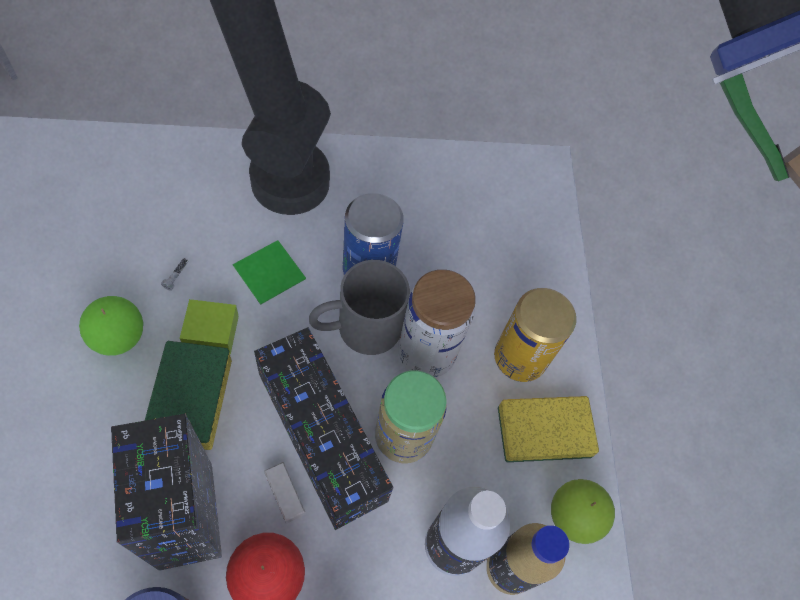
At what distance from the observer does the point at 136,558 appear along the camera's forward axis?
75.4cm

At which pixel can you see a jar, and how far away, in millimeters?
[436,322], 744 millimeters

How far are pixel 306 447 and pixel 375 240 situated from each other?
23.4 cm

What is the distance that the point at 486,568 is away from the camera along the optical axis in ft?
2.559

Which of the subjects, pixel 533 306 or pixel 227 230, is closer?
pixel 533 306

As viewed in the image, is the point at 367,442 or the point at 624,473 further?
the point at 624,473

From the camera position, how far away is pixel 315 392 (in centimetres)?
77.8

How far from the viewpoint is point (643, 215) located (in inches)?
70.99

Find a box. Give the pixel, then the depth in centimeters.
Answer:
[164, 493], 61.7 centimeters

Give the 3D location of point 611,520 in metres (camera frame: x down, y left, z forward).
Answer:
(0.228, -0.219, 0.765)

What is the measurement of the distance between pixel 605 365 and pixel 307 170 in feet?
3.066

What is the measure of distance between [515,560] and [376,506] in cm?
17.4

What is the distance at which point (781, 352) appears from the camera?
1.663 meters

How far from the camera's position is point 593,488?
2.534 feet

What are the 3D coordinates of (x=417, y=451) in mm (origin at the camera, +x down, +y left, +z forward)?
(160, -18, 781)

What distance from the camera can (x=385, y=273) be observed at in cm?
84.9

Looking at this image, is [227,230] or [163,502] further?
[227,230]

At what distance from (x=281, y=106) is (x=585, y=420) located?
489 mm

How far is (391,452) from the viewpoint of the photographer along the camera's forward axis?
795 millimetres
